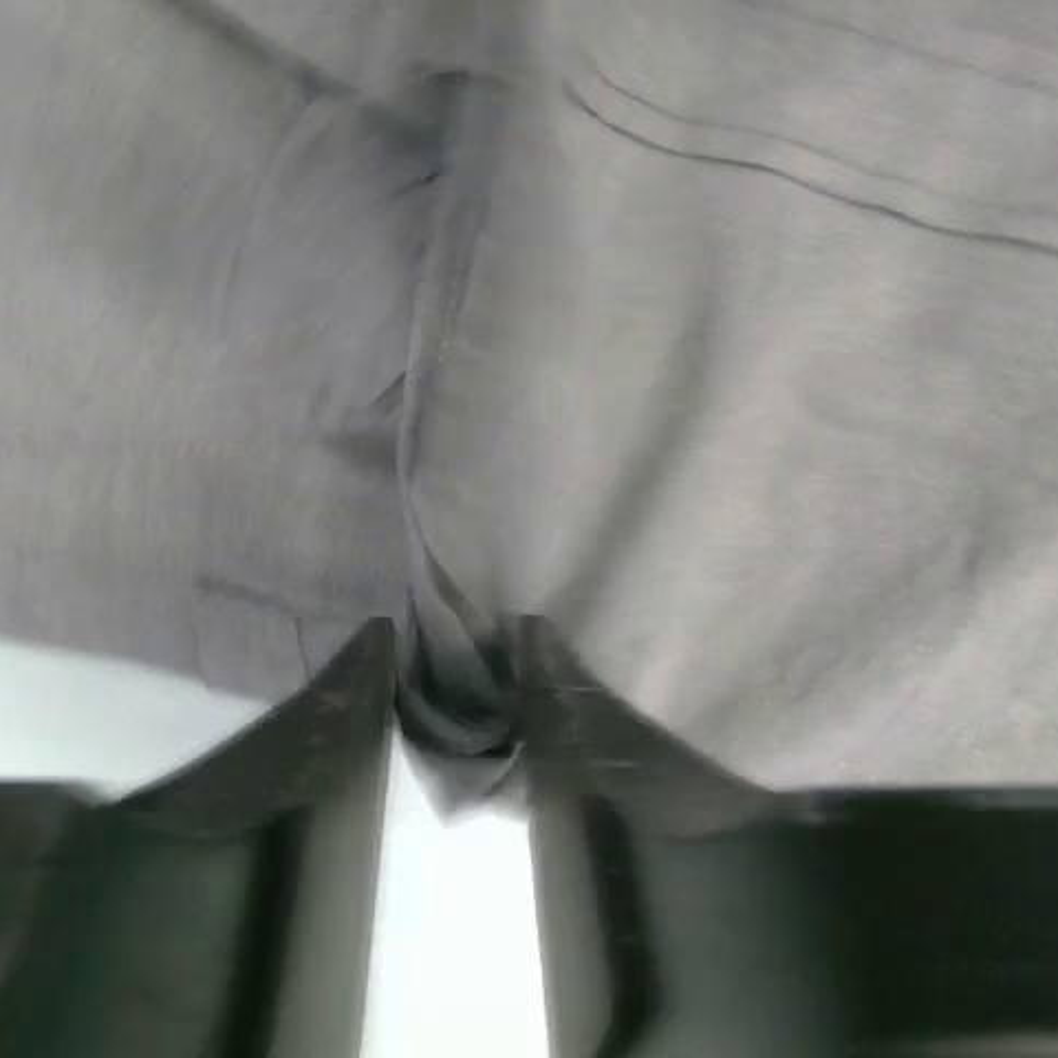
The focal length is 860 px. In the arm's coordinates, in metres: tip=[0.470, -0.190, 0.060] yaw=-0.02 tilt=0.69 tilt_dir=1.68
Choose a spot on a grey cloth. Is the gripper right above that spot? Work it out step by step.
Grey cloth: at (743, 369)
Spot straight below the gripper: (457, 608)
Error right in the image ~ 0.054 m
Error up in the image ~ 0.043 m
Image right, in the arm's axes = (cos(yaw), sin(yaw)) = (cos(-0.02), sin(-0.02)) = (1.000, -0.020)
Image up, in the arm's axes = (-sin(yaw), cos(yaw)) = (0.020, 1.000)
Move = error right * image right + error up * image up = 0.054 * (1.000, -0.020) + 0.043 * (0.020, 1.000) = (0.055, 0.042) m
New position = tip + move = (0.470, -0.190) + (0.055, 0.042) = (0.525, -0.148) m
Distance to move = sqrt(0.055**2 + 0.042**2) = 0.069 m
Lined up (within 0.02 m)? 0.069 >= 0.02, so no
